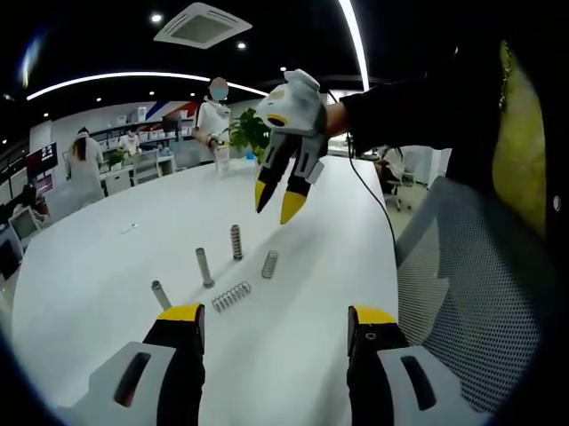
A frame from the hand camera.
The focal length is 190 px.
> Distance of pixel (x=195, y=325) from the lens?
3.1 in.
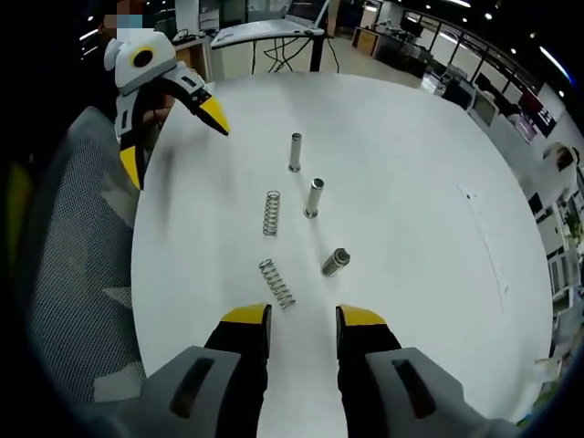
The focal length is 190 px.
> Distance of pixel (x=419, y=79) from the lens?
114.4 in.
